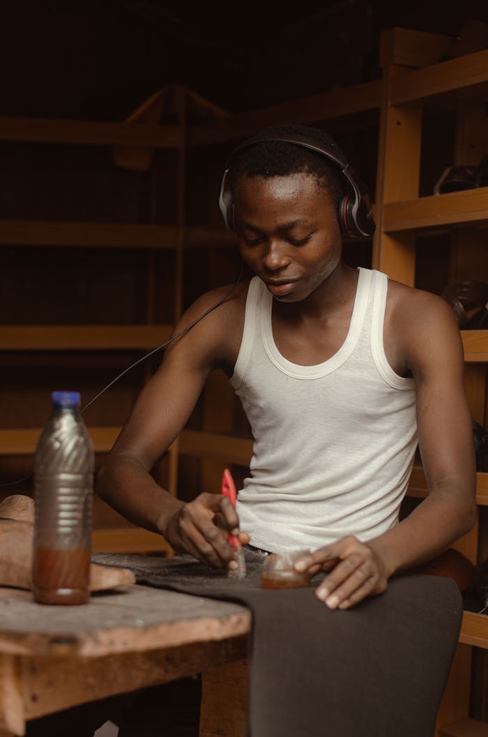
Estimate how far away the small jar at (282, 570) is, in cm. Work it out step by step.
Endpoints: (261, 577), (309, 577)
Real size: about 6.9 cm
Size in pixels = 309 - 261 = 48 px
Focal length: about 970 px
Distance = focal length * real size / size in pixels = 970 * 6.9 / 48 = 139.4 cm
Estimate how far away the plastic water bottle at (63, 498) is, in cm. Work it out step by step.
Endpoints: (65, 390), (61, 605)
Real size: about 27.5 cm
Size in pixels = sqrt((65 - 61)^2 + (605 - 390)^2) = 215 px
Distance = focal length * real size / size in pixels = 970 * 27.5 / 215 = 124.1 cm
